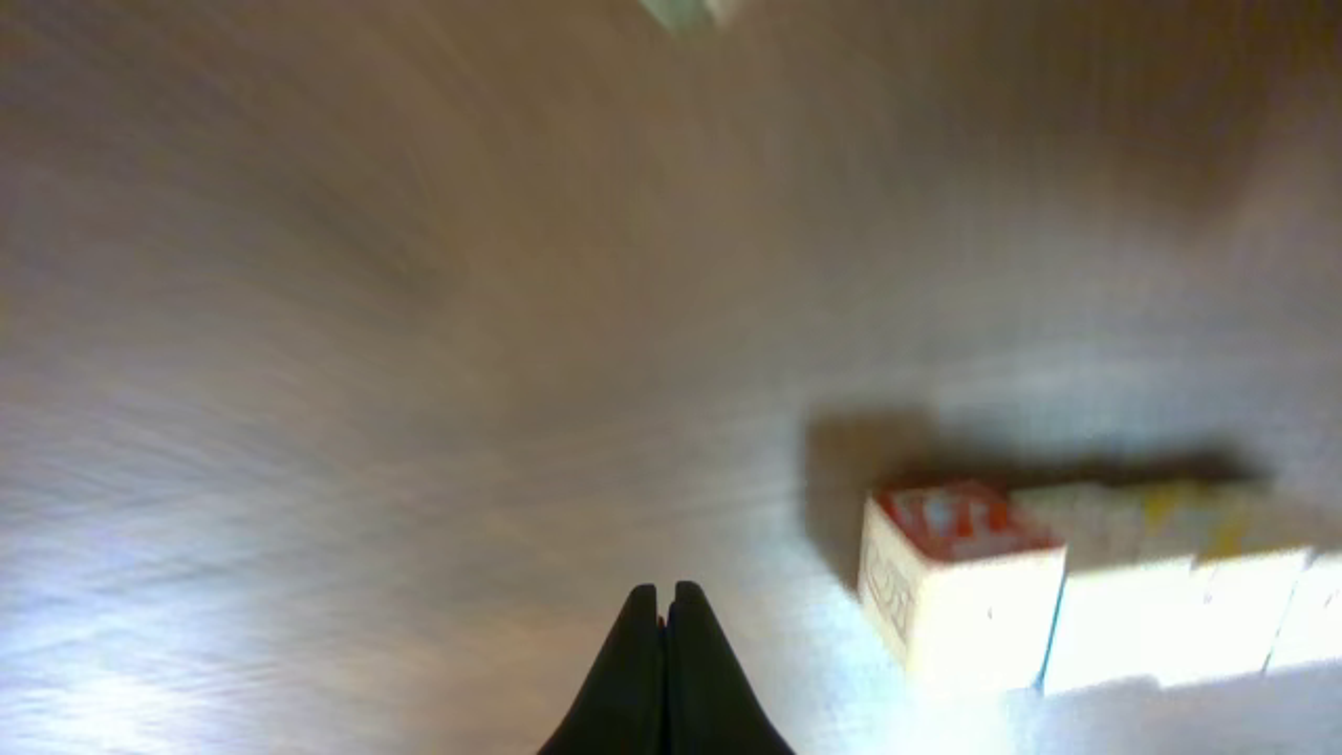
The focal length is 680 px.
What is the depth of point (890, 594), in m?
0.147
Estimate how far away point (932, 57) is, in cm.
12.5
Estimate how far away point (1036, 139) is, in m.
0.134
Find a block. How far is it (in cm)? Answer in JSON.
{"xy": [961, 565], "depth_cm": 13.1}
